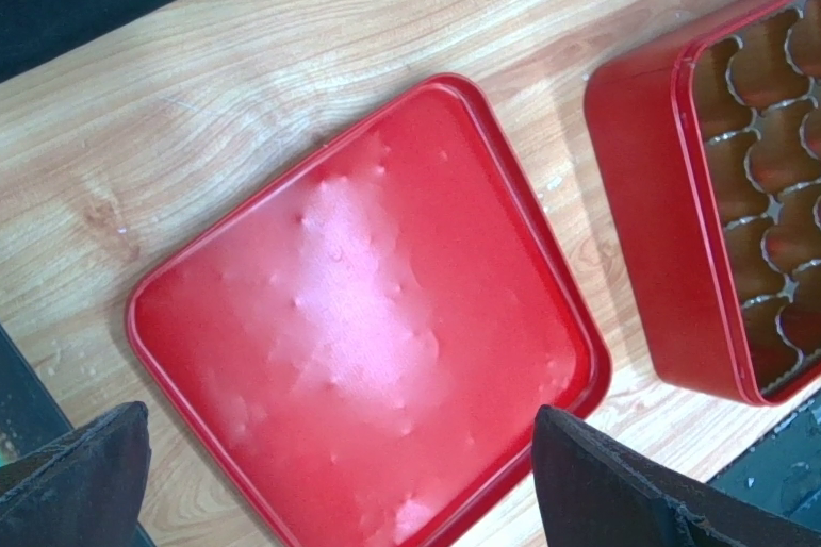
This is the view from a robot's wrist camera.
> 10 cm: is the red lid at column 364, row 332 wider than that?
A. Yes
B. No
A
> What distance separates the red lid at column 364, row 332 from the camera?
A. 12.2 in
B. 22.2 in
A
